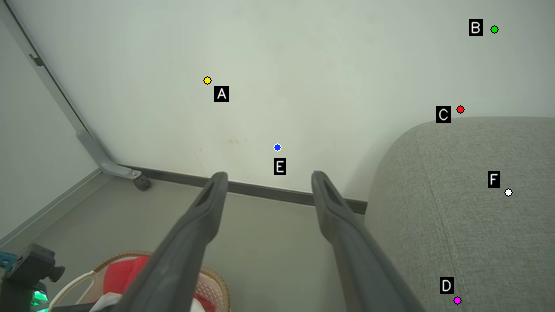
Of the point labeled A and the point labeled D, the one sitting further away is the point labeled A.
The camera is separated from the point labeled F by 0.18 m.
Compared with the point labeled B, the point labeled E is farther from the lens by 0.27 m.
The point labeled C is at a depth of 0.34 m.
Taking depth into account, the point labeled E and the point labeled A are 0.22 m apart.
